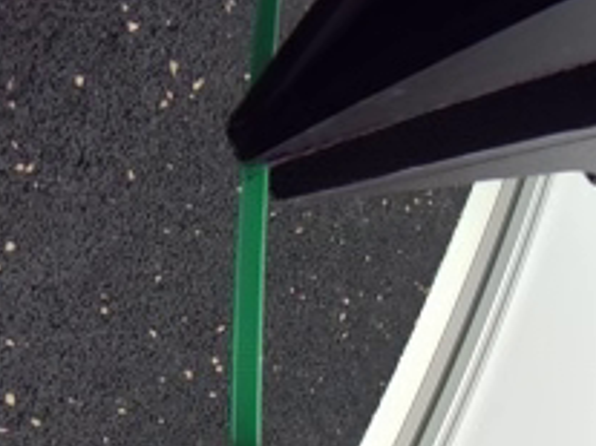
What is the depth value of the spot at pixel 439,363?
Roughly 23.7 inches.

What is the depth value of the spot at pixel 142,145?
Roughly 12.4 inches.

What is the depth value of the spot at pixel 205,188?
Roughly 13.8 inches.

